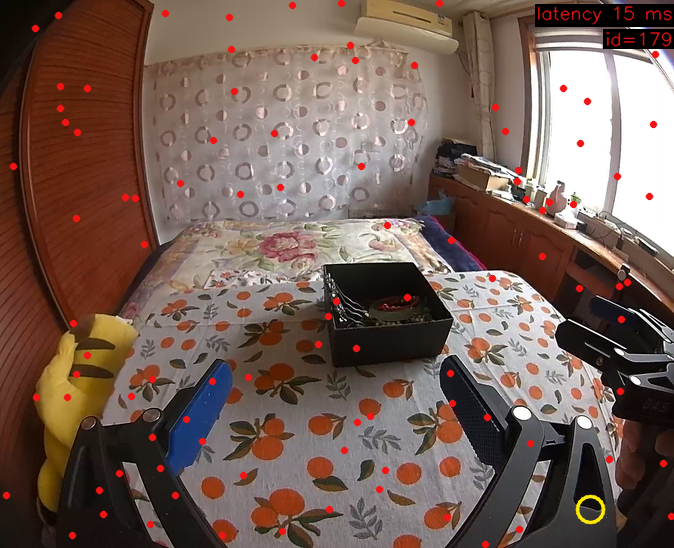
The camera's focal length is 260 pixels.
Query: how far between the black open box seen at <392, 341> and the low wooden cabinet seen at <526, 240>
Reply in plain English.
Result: The segment joining the black open box seen at <392, 341> and the low wooden cabinet seen at <526, 240> has a length of 145.7 centimeters.
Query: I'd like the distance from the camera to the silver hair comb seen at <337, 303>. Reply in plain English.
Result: Looking through the camera, the silver hair comb seen at <337, 303> is about 26.3 centimeters away.
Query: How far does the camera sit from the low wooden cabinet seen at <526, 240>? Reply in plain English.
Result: Relative to the camera, the low wooden cabinet seen at <526, 240> sits at a depth of 120.5 centimeters.
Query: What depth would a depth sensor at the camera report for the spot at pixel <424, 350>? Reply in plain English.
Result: Measured from the camera, the spot at pixel <424, 350> is 27.0 centimeters away.
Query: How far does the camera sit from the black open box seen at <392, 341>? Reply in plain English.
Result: Judging by eye, the black open box seen at <392, 341> is 25.5 centimeters from the camera.
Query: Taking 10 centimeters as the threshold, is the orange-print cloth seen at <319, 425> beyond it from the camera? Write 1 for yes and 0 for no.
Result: 1
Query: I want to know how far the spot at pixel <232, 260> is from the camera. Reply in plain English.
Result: The spot at pixel <232, 260> sits 104.8 centimeters from the camera.
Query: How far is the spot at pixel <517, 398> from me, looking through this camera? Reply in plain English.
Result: The spot at pixel <517, 398> lies at roughly 21.7 centimeters from the camera.
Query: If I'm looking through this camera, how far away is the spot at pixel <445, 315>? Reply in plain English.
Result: The distance between the lens and the spot at pixel <445, 315> is 26.6 centimeters.
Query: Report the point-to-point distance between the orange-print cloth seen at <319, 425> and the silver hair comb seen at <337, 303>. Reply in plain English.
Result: The segment joining the orange-print cloth seen at <319, 425> and the silver hair comb seen at <337, 303> has a length of 12.1 centimeters.
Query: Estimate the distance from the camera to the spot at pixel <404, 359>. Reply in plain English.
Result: In this image, the depth of the spot at pixel <404, 359> is roughly 27.5 centimeters.
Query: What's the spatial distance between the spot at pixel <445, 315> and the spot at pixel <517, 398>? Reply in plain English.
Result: The straight-line distance between the spot at pixel <445, 315> and the spot at pixel <517, 398> is 13.4 centimeters.
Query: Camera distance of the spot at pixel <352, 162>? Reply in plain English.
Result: The camera sees the spot at pixel <352, 162> at a depth of 195.3 centimeters.
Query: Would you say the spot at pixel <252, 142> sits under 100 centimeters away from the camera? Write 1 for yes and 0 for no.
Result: 0
